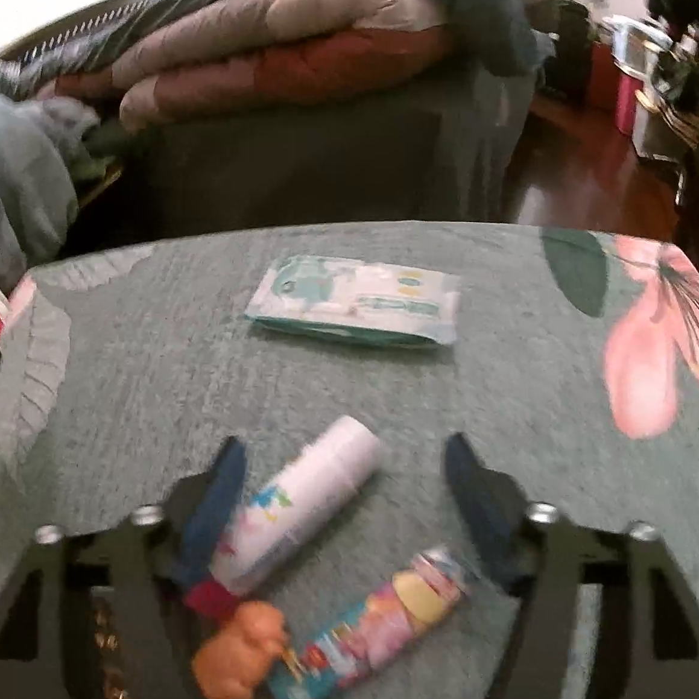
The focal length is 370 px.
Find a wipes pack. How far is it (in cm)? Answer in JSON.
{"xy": [355, 301], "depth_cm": 16.3}
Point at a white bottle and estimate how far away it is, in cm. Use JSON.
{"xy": [309, 502], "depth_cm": 10.8}
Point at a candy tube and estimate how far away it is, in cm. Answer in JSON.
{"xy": [376, 626], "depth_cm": 8.9}
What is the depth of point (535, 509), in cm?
7.2
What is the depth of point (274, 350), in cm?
16.8
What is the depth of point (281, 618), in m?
0.09
